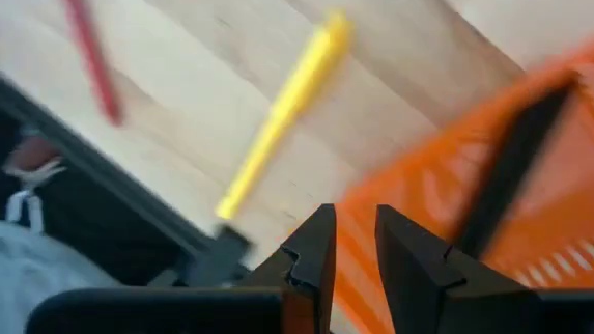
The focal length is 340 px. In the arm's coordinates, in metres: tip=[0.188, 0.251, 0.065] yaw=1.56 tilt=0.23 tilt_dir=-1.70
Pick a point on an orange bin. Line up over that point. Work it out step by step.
Orange bin: at (578, 178)
Where the gripper would land: (380, 149)
Offset right in the picture ≈ 0.097 m
Offset up in the picture ≈ -0.008 m
Picture right, in the arm's axes = (cos(yaw), sin(yaw)) = (cos(1.56), sin(1.56)) = (0.011, 1.000)
Picture up, in the arm's axes = (-sin(yaw), cos(yaw)) = (-1.000, 0.011)
Move = offset right * picture right + offset up * picture up = 0.097 * (0.011, 1.000) + (-0.008) * (-1.000, 0.011) = (0.009, 0.097) m
Target = tip + move = (0.188, 0.251) + (0.009, 0.097) = (0.197, 0.348) m
Length of the move = sqrt(0.009^2 + 0.097^2) = 0.097 m
Already lined up (within 0.02 m)? 0.097 >= 0.02, so no
